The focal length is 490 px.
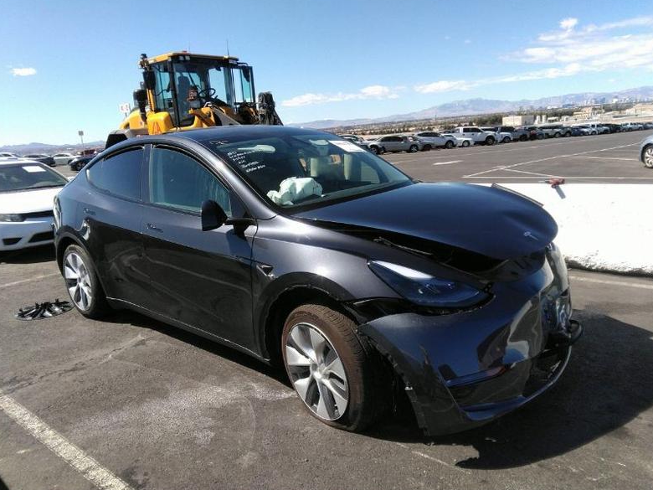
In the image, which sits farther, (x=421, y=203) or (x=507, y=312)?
(x=421, y=203)

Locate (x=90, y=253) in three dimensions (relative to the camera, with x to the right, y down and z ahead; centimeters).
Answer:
(-206, 7, 430)

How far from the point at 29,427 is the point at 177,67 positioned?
36.7ft

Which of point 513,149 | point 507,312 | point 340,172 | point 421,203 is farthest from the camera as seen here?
point 513,149

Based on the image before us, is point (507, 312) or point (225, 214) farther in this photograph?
point (225, 214)

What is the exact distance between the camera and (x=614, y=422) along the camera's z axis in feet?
8.63

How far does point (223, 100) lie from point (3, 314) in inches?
370

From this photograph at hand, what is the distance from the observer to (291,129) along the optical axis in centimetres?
420

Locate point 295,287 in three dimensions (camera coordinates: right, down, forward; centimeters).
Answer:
(-16, 23, 265)

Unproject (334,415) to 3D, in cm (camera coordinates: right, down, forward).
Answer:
(4, 93, 269)

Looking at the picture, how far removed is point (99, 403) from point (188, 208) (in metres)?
1.41

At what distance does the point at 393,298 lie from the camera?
232 cm

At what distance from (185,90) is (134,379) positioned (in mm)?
10623

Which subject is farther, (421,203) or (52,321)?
(52,321)

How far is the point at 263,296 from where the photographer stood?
2.84 meters

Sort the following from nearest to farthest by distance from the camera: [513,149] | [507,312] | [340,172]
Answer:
[507,312] < [340,172] < [513,149]

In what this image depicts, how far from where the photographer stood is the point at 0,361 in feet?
12.9

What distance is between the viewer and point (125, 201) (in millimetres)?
3932

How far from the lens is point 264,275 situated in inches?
111

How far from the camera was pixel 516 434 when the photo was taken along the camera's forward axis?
258 centimetres

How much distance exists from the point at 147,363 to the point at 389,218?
2.24 m

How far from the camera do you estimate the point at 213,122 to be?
12.0 m

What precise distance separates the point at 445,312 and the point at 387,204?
37.5 inches
